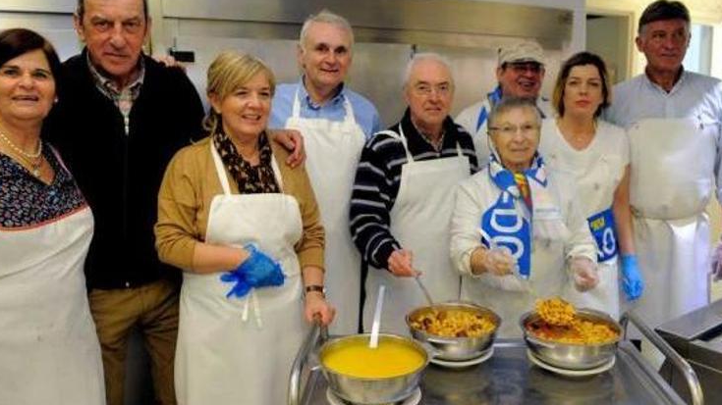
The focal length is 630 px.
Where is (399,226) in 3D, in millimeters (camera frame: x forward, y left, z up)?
(1967, -119, -73)

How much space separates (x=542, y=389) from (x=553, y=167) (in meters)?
1.04

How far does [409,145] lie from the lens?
1.90 m

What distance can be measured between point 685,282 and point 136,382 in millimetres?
1996

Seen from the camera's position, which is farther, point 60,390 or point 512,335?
point 512,335

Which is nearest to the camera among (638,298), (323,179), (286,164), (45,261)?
(45,261)

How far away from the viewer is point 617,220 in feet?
7.43

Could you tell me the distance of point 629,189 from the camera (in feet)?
7.63

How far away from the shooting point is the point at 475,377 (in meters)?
1.29

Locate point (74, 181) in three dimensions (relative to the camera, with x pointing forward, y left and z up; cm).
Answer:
(152, 69, 5)

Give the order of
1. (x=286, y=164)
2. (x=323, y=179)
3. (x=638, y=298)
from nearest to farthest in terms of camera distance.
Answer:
(x=286, y=164), (x=323, y=179), (x=638, y=298)

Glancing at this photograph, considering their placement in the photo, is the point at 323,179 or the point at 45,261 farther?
the point at 323,179

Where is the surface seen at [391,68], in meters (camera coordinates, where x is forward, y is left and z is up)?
(2.74, -0.13, 0.58)

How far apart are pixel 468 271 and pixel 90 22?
114cm

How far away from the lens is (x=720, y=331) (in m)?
1.51

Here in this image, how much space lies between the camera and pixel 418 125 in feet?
6.31

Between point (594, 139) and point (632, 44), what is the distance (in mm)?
2933

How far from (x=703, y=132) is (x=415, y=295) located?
4.28 ft

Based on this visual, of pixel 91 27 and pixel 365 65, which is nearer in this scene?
pixel 91 27

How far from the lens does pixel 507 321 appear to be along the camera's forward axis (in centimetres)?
184

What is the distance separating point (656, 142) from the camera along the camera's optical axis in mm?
2344

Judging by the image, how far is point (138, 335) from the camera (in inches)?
74.7

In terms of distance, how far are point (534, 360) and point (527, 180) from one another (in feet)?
2.07
